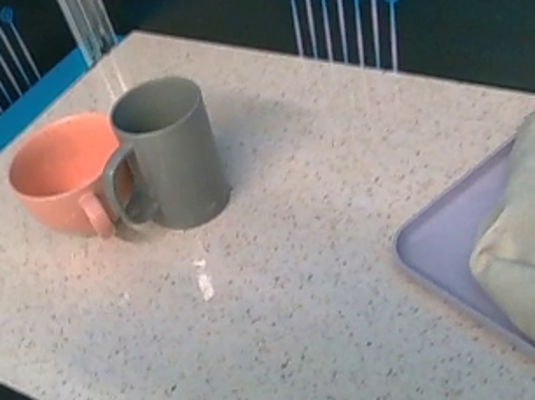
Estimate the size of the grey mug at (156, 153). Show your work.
Physical size ≈ 13.1 cm
Edge pixels: (136, 86), (179, 228)
Size in pixels = sqrt((179 - 136)^2 + (228 - 86)^2) = 148 px
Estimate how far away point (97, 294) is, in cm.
61.2
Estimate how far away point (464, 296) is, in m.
0.495
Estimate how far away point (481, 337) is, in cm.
47.4
